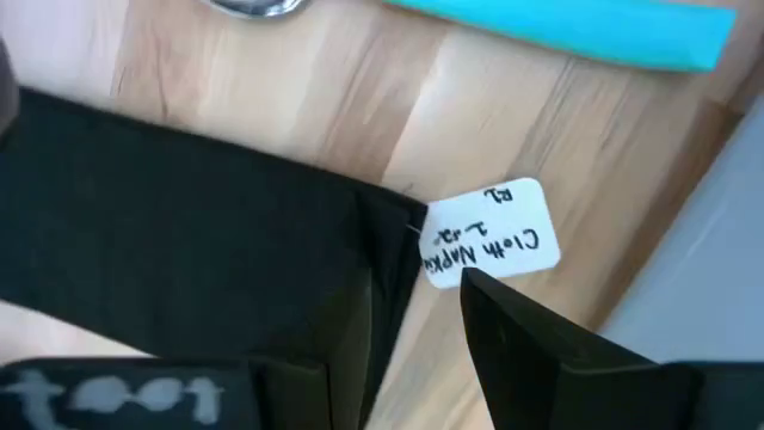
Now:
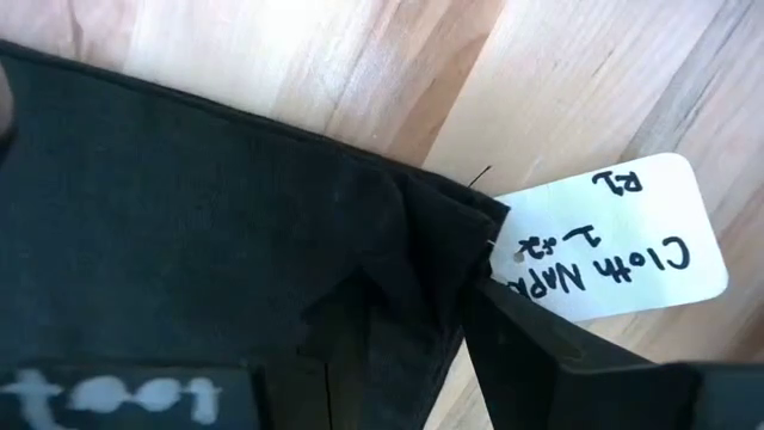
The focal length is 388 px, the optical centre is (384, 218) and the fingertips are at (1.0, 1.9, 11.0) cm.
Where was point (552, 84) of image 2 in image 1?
[455, 135]
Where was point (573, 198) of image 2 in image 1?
[472, 204]
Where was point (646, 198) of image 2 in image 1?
[514, 205]
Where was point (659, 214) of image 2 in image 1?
[522, 215]
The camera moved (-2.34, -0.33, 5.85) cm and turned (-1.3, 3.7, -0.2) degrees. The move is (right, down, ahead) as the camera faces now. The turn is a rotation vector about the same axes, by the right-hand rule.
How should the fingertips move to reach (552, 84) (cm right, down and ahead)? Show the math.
Same point in image 1: (455, 135)
Lens distortion: small
Without the rotation = (455, 135) rotated by (1.3, -3.7, 0.2) degrees = (430, 127)
Disparity in x = 430 - 552 = -122 px
Pixels from centre = 430 - 384 = 46 px
Depth = (focal length * move right - pixels from centre * move ahead) / disparity = (388 * (-2.34) - 46 * 5.85) / (-122) = (-907.92 - 269.1) / (-122) = -1177.02 / (-122) = 9.6 cm
Right of the camera = (x - centre x) * depth / focal length = (552 - 384) * 9.6 / 388 = 4.2 cm
Down from the camera = (y - centre y) * depth / focal length = (84 - 218) * 9.6 / 388 = -3.3 cm
Offset = (right, down, depth) - fingertips = (4.2, -3.3, 9.6) - (1.0, 1.9, 11.0) = (3.2, -5.2, -1.4) cm
Between the fingers? no
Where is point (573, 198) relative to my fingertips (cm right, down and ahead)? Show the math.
Same point in image 1: (472, 204)
Lens distortion: small
Without the rotation = (472, 204) rotated by (1.3, -3.7, 0.2) degrees = (446, 196)
Disparity in x = 446 - 573 = -127 px
Pixels from centre = 446 - 384 = 62 px
Depth = (focal length * move right - pixels from centre * move ahead) / disparity = (388 * (-2.34) - 62 * 5.85) / (-127) = (-907.92 - 362.7) / (-127) = -1270.62 / (-127) = 10.0 cm
Right of the camera = (x - centre x) * depth / focal length = (573 - 384) * 10.0 / 388 = 4.9 cm
Down from the camera = (y - centre y) * depth / focal length = (198 - 218) * 10.0 / 388 = -0.5 cm
Offset = (right, down, depth) - fingertips = (4.9, -0.5, 10.0) - (1.0, 1.9, 11.0) = (3.9, -2.4, -1.0) cm
Between the fingers? no
